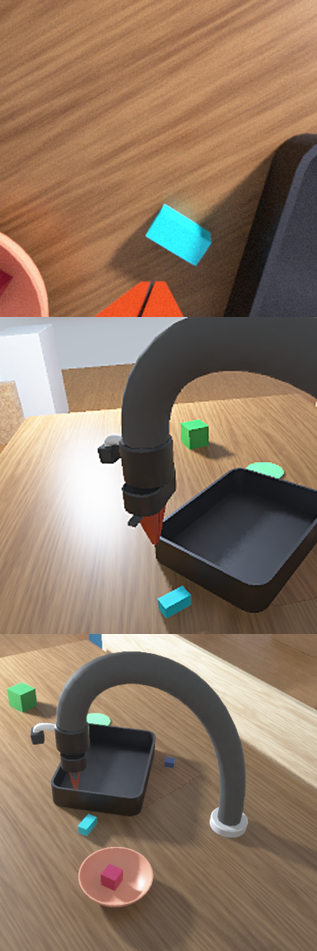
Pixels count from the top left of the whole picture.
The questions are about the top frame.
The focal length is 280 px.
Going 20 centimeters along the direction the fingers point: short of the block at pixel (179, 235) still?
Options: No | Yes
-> No
